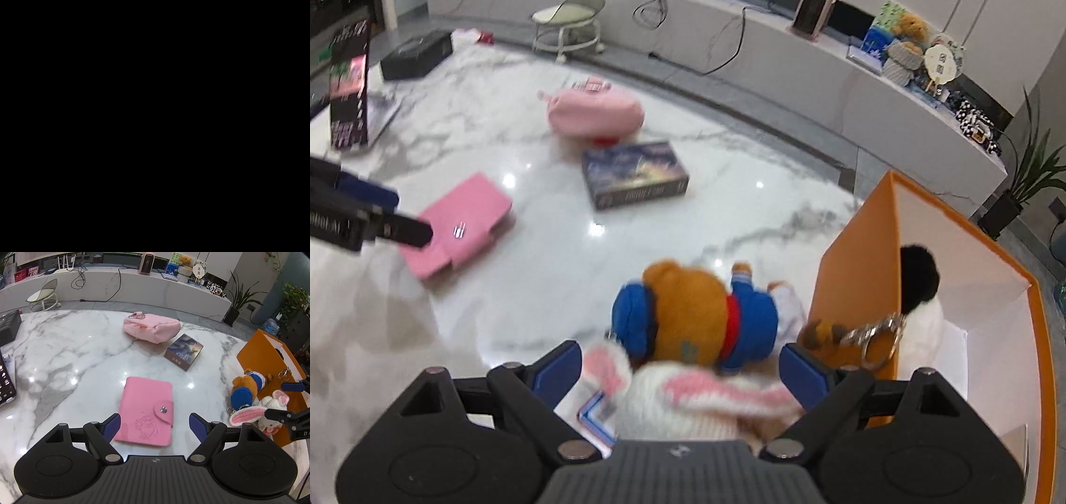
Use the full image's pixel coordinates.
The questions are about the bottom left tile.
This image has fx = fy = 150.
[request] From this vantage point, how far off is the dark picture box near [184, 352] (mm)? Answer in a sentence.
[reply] The camera is separated from the dark picture box near [184, 352] by 290 millimetres.
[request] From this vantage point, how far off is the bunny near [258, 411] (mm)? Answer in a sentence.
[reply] The camera is separated from the bunny near [258, 411] by 196 millimetres.
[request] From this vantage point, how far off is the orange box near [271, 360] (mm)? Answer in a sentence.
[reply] The camera is separated from the orange box near [271, 360] by 269 millimetres.
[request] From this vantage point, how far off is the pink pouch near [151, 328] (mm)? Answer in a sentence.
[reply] The camera is separated from the pink pouch near [151, 328] by 244 millimetres.
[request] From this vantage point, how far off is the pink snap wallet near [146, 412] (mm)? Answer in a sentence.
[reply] The camera is separated from the pink snap wallet near [146, 412] by 197 millimetres.
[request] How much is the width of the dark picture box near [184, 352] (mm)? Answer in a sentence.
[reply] The span of the dark picture box near [184, 352] from edge to edge is 58 millimetres.
